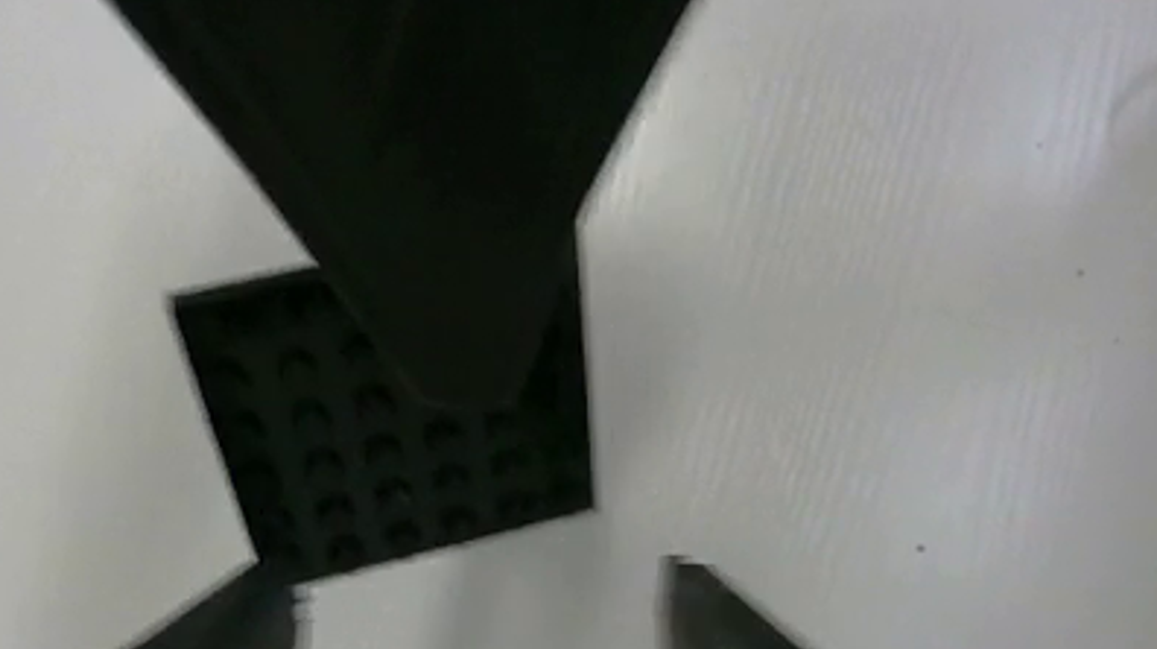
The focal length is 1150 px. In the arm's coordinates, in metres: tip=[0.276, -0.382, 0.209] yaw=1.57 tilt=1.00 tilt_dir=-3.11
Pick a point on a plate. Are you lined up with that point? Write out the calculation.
Plate: at (372, 448)
Spot straight below the gripper: (542, 595)
Gap right in the image ≈ -0.012 m
Gap up in the image ≈ 0.017 m
Image right, in the arm's axes = (cos(yaw), sin(yaw)) = (cos(1.57), sin(1.57)) = (0.001, 1.000)
Image up, in the arm's axes = (-sin(yaw), cos(yaw)) = (-1.000, 0.001)
Move = gap right × image right + gap up × image up = -0.012 × (0.001, 1.000) + 0.017 × (-1.000, 0.001) = (-0.017, -0.012) m
Goal = tip + move = (0.276, -0.382) + (-0.017, -0.012) = (0.259, -0.394) m
Distance to move = √((-0.017)² + (-0.012)²) = 0.021 m
Lined up (within 0.02 m)? 0.021 ≥ 0.02, so no
